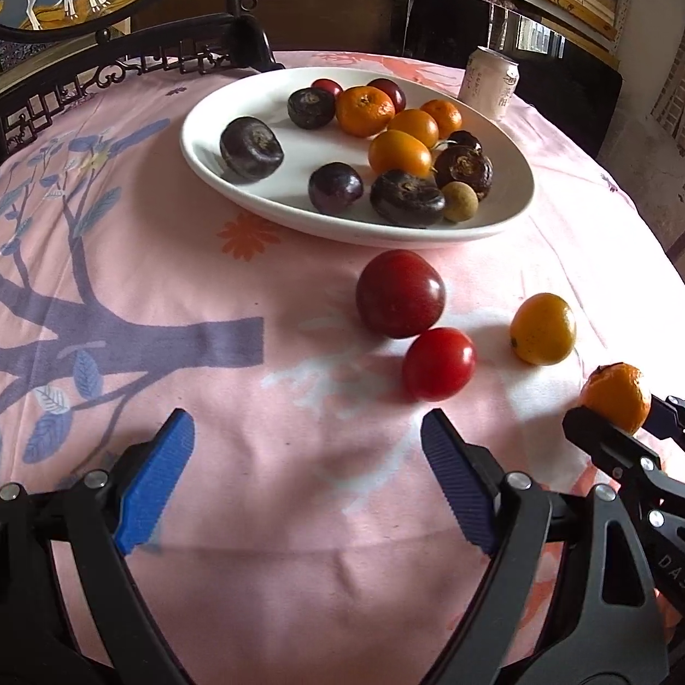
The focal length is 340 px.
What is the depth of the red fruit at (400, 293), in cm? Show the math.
Physical size ≈ 3.6 cm
Opposite edges: (400, 250), (400, 338)
Apparent size = 338 − 250 = 88 px
Distance = focal length × physical size / apparent size = 340 × 3.6 / 88 = 13.9 cm
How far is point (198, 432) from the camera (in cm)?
12.3
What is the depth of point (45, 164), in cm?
23.0
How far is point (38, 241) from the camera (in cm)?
17.6
